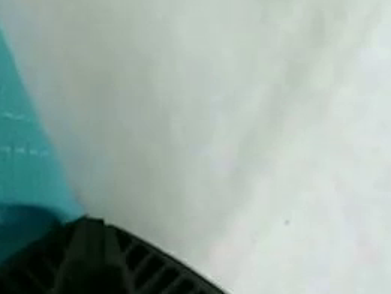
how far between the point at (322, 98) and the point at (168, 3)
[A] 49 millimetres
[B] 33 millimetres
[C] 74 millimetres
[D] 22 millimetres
[B] 33 millimetres
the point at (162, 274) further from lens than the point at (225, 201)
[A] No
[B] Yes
[A] No
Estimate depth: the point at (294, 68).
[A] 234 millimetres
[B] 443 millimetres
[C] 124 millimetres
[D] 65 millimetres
[C] 124 millimetres
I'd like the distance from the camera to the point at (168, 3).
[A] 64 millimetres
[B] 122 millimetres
[B] 122 millimetres
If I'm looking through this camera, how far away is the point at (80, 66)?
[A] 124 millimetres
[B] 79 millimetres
[A] 124 millimetres
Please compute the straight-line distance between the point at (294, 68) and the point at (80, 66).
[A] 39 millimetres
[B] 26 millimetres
[A] 39 millimetres
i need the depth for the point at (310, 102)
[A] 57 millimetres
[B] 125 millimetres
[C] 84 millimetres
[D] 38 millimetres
[B] 125 millimetres
